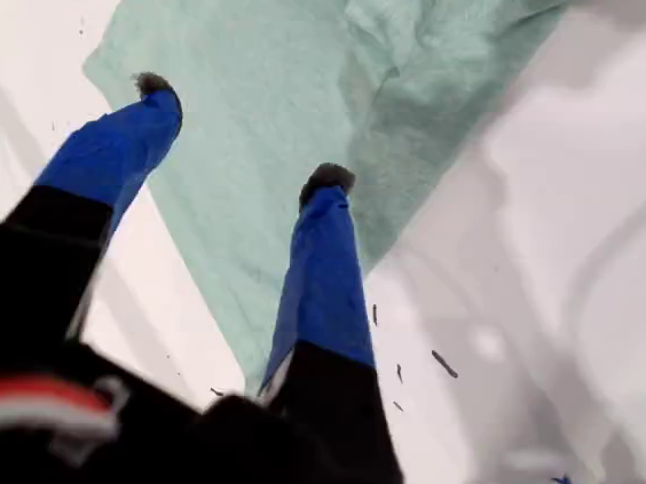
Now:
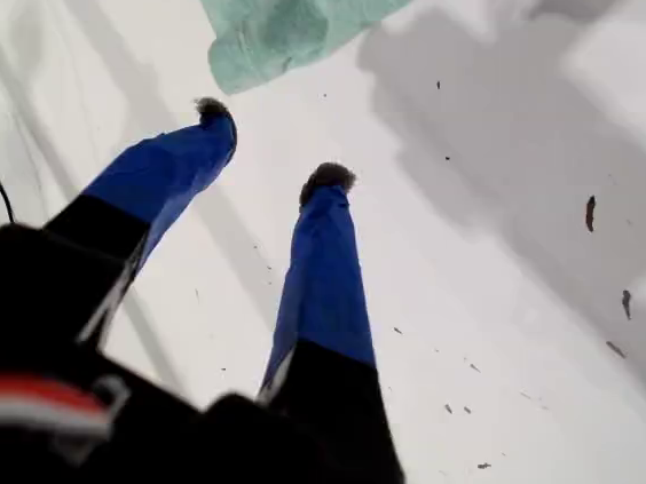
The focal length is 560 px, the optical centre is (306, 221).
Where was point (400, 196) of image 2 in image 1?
[272, 273]
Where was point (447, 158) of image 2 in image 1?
hidden
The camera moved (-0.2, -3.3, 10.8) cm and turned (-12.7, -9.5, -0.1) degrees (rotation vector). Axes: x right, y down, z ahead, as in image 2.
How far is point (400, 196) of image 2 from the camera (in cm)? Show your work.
Match in image 1: (272, 273)
Lens distortion: small
Without the rotation = (272, 273) rotated by (12.7, 9.5, 0.1) degrees = (366, 148)
Disparity in y = 148 - 196 = -48 px
Pixels from centre = 148 - 221 = -73 px
Depth = (focal length * move down - pixels from centre * move ahead) / disparity = (560 * (-3.3) - (-73) * 10.8) / (-48) = (-1848 - (-788.4)) / (-48) = -1059.6 / (-48) = 22.1 cm
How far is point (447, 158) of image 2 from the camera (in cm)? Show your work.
Match in image 1: hidden, so can't triangulate
Depth by eye: about 19.9 cm
